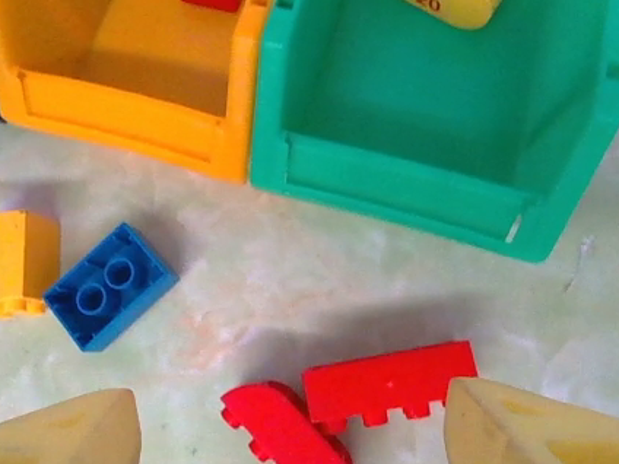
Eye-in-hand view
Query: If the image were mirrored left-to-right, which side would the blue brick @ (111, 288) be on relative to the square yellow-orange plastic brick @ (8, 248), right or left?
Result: Left.
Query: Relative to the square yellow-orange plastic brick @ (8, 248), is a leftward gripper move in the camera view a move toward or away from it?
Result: Toward.
